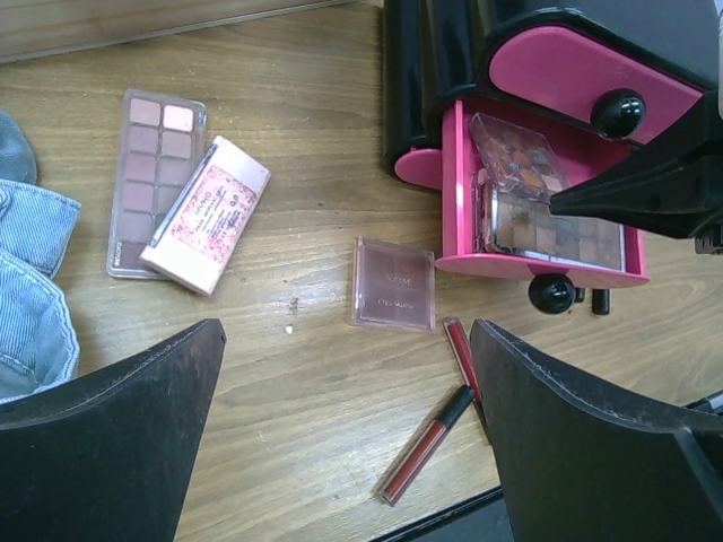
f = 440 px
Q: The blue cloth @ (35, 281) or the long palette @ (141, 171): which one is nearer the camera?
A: Going with the blue cloth.
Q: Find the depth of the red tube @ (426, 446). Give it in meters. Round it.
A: The red tube @ (426, 446) sits about 0.31 m away.
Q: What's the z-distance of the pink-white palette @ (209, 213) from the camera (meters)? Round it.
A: Maybe 0.28 m.
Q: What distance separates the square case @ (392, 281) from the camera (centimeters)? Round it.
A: Depth: 34 cm.
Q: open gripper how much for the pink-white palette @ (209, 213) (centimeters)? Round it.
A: Roughly 4 cm.
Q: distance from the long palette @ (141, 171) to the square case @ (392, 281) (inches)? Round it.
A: approx 7 in
